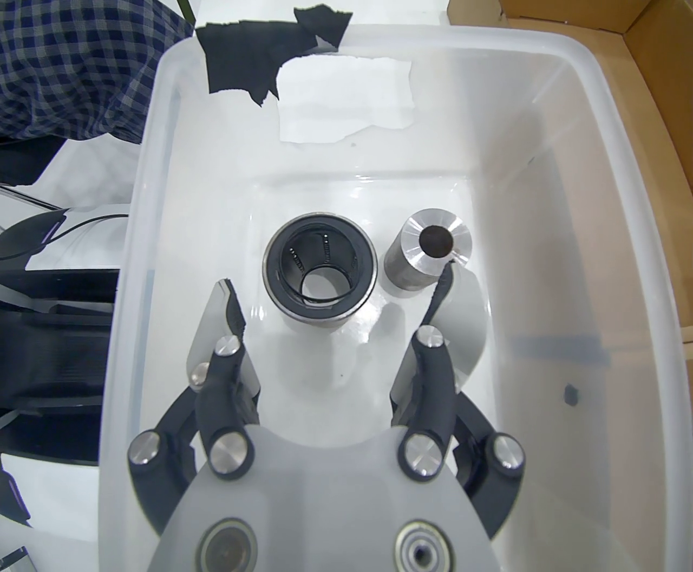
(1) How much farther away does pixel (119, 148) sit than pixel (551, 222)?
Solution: 29.8 inches
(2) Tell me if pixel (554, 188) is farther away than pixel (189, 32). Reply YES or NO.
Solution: NO
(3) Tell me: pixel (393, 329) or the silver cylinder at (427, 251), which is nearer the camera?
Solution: the silver cylinder at (427, 251)
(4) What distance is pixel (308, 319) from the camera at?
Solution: 4.3 inches
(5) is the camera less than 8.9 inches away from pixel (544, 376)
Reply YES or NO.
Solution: YES
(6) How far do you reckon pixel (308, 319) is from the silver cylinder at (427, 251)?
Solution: 2.9 inches
